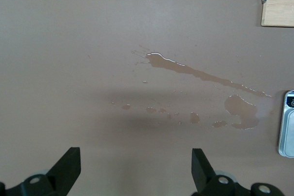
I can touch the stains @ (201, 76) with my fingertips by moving 16.2 cm to the right, 4.1 cm up and 39.2 cm forward.
